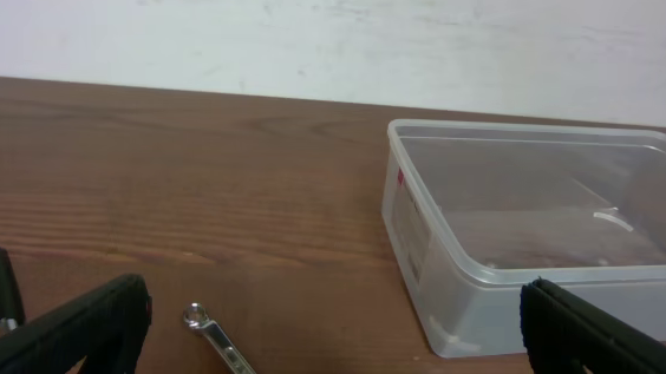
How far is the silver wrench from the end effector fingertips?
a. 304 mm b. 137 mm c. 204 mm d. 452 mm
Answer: c.
